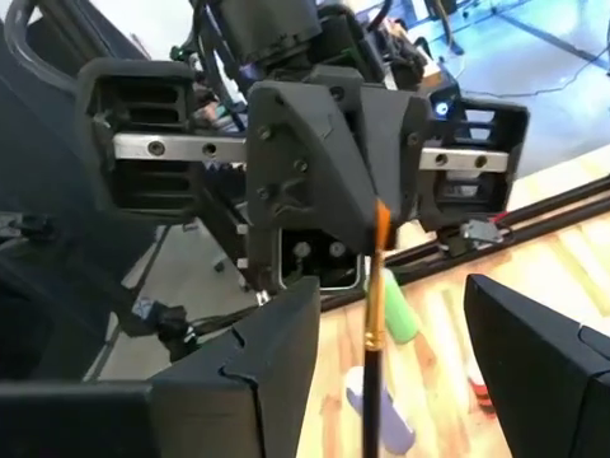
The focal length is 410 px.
How far does the thin paintbrush at pixel (x=374, y=299) sit from the gripper fingertips? No need to be exact. Answer in a sentence.
=> The gap from the gripper tips to the thin paintbrush at pixel (x=374, y=299) is around 1 cm.
